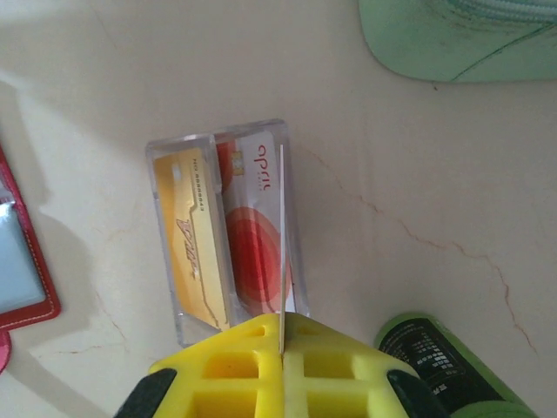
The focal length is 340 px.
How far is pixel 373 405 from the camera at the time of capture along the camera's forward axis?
57mm

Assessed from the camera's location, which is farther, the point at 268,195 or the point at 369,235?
the point at 369,235

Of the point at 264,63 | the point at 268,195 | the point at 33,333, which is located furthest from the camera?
the point at 33,333

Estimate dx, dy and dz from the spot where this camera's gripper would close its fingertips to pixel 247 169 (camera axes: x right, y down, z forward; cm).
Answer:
(-1.5, -5.2, 6.2)

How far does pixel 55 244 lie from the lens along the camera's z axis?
212 mm

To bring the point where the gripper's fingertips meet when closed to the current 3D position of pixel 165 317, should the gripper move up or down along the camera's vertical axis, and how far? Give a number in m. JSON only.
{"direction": "down", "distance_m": 0.035}

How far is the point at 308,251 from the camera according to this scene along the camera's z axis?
0.685 ft

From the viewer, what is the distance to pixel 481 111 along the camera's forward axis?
7.73 inches

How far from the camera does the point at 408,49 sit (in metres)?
0.166

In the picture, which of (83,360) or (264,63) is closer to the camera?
(264,63)

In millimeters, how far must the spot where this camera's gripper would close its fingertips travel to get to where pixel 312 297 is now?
122

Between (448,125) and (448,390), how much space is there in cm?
13.9

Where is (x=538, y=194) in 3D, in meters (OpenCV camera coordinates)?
(0.156, -0.009, 0.202)

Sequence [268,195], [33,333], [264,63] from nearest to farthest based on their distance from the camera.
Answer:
1. [268,195]
2. [264,63]
3. [33,333]

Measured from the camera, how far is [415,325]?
195mm

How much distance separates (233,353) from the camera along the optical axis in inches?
2.79

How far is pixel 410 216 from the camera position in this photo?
20.5cm

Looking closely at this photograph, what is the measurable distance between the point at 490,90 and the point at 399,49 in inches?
2.62

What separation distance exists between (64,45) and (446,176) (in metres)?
0.236

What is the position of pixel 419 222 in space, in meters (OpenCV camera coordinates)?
(0.086, 0.008, 0.205)

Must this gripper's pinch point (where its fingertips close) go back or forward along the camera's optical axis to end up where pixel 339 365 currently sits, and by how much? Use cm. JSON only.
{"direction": "back", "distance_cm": 2.2}

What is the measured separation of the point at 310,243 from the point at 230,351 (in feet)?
0.463

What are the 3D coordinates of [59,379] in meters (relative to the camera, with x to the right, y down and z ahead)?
(-0.144, 0.112, 0.224)

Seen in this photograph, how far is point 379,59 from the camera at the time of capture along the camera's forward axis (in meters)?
0.191

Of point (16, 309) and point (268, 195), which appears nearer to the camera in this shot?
point (268, 195)

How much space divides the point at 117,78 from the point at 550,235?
0.275 metres

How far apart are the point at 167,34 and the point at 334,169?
0.406 ft
